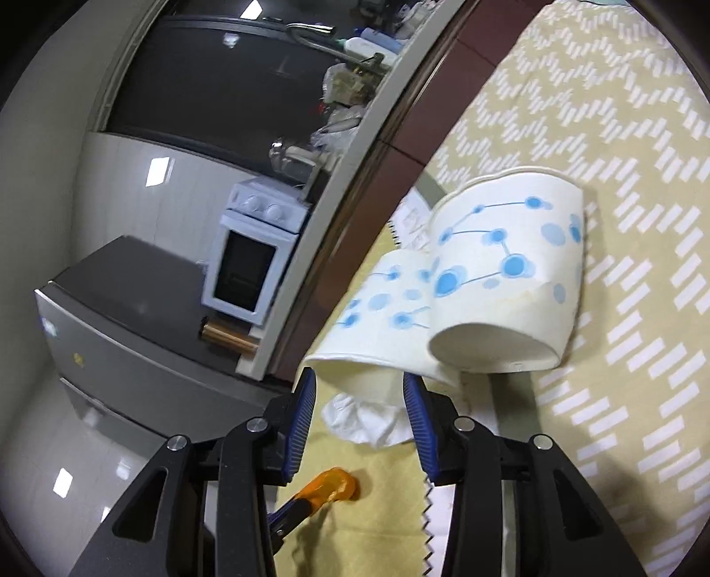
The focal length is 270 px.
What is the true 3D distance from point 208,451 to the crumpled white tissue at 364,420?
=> 10.9 cm
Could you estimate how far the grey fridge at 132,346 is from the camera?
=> 62.8 cm
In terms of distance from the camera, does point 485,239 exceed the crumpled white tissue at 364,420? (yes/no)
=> no
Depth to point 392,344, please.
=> 11.2 cm
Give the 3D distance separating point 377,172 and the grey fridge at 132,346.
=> 85.7 cm
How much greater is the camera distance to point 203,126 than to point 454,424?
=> 83.4 cm
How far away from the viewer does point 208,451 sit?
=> 6.8 cm
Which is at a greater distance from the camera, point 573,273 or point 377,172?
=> point 377,172
